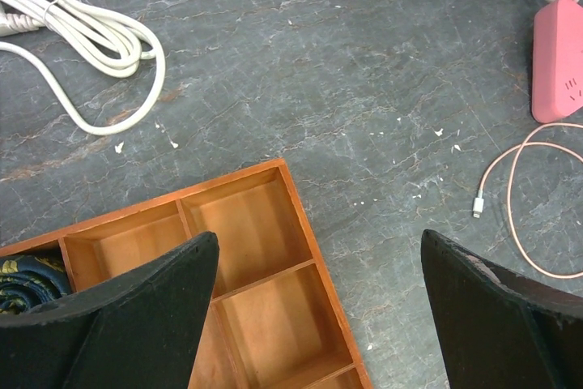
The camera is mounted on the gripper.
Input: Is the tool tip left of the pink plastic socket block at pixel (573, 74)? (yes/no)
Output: Yes
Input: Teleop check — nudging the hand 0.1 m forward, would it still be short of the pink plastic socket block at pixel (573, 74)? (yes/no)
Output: Yes
